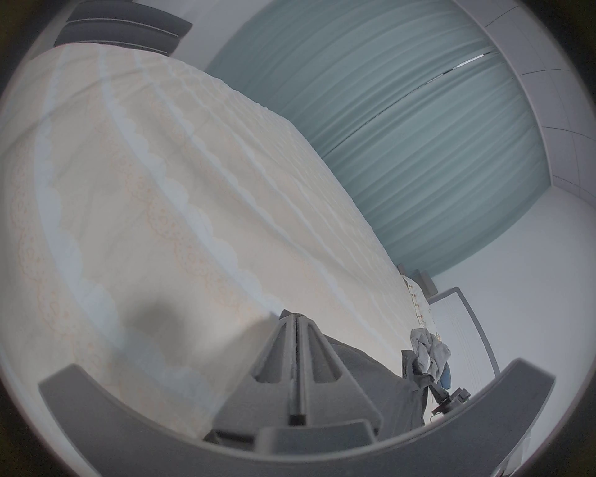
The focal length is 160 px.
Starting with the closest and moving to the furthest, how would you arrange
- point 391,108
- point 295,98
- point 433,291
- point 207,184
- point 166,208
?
point 166,208, point 207,184, point 391,108, point 295,98, point 433,291

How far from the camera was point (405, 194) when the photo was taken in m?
1.196

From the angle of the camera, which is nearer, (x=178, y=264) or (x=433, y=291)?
(x=178, y=264)

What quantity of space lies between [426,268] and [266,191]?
1.988 metres

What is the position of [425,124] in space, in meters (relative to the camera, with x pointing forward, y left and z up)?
(0.886, -1.003, 0.898)

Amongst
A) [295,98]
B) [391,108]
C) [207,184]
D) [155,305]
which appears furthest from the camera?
[295,98]

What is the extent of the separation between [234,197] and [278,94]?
5.068 feet

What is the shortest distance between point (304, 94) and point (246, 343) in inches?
62.32

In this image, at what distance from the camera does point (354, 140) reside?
112.2 centimetres

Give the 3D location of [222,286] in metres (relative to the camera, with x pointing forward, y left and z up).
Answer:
(0.096, 0.049, -0.031)

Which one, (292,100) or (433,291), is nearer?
(292,100)

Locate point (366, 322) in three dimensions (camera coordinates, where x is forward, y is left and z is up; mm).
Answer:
(232, -112, -136)

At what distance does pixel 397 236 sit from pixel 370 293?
4.422ft

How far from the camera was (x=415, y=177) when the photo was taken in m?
1.103

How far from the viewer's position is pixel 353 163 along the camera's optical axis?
1.204 metres

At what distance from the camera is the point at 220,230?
0.117 meters

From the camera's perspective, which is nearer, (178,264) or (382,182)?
(178,264)

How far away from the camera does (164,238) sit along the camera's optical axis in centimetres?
8.0

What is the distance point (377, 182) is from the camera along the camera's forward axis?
4.001ft

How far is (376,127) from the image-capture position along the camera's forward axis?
1025mm

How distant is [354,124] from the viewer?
1.067m

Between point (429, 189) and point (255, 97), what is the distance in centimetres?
174.7

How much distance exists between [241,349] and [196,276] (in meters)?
0.051
